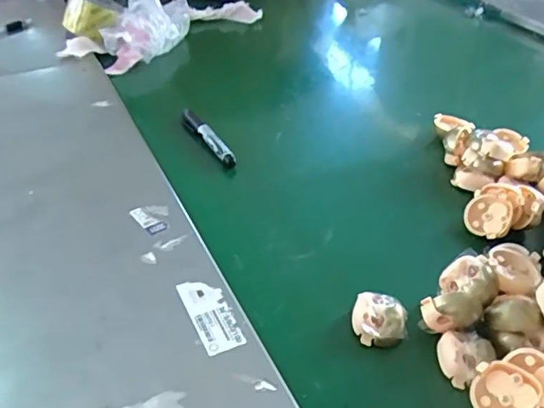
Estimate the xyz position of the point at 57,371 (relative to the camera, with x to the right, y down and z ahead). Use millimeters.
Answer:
(-156, 122, 399)

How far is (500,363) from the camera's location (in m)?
0.412

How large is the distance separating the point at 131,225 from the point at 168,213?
3.9 centimetres

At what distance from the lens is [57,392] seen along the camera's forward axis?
15.12 inches

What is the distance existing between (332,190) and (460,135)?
0.170m

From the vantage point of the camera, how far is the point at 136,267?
48.3 cm

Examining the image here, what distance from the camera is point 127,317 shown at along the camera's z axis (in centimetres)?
44.4

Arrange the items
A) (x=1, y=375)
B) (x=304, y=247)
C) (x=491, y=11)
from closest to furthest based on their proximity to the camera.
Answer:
(x=1, y=375) → (x=304, y=247) → (x=491, y=11)

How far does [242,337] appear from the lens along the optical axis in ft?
1.394

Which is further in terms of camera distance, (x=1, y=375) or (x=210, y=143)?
(x=210, y=143)

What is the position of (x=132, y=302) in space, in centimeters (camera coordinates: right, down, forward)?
(-11.6, 8.2, 45.5)

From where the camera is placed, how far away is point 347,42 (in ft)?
3.882

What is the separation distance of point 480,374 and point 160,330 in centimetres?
25.1

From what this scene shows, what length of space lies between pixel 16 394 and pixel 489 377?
34.5cm

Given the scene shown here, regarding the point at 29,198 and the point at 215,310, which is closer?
the point at 215,310

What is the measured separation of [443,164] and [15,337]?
500 mm

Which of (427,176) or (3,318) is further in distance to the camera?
(427,176)

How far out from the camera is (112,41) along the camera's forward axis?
850 millimetres

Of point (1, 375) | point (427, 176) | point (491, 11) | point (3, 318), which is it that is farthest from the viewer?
point (491, 11)

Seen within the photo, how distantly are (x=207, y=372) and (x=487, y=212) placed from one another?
34.4cm

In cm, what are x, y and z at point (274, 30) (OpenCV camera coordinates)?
(0.6, -36.0, 113.0)

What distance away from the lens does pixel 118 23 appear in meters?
0.850

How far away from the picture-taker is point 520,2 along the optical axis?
1.115 meters
